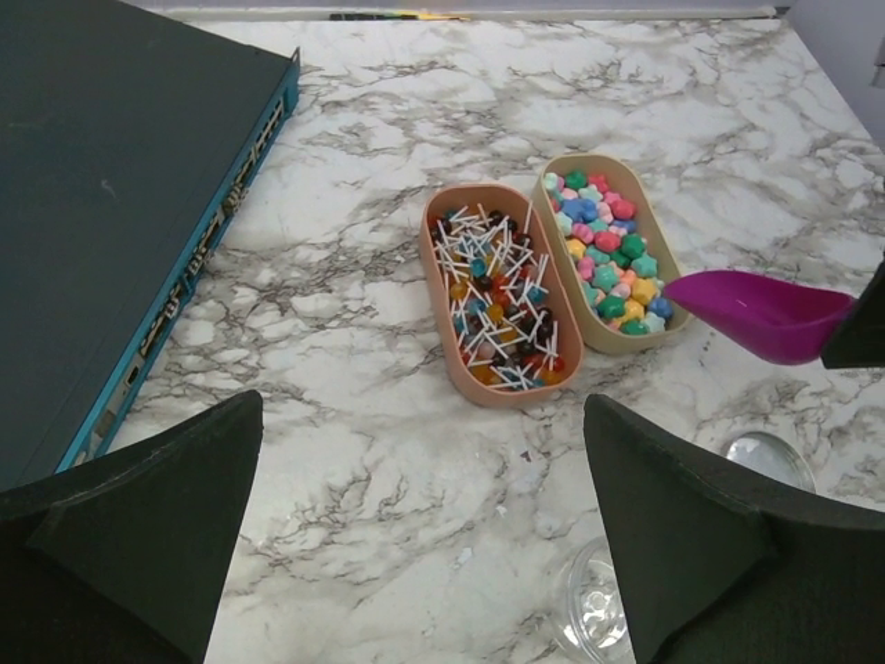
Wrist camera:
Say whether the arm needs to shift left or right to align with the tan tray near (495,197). right
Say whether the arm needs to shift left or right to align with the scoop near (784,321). right
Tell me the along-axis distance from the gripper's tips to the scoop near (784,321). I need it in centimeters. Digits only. 15.4
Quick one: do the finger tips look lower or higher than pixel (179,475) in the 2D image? higher
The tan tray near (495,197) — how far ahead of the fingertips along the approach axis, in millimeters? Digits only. 322
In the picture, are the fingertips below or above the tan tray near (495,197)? below
